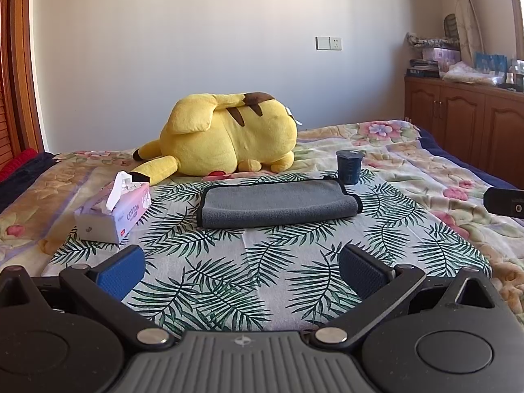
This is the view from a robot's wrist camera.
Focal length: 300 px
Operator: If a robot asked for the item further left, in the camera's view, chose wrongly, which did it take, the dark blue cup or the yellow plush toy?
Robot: the dark blue cup
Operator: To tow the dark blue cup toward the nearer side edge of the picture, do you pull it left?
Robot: no
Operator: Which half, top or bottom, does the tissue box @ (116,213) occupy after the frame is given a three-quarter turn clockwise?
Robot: bottom
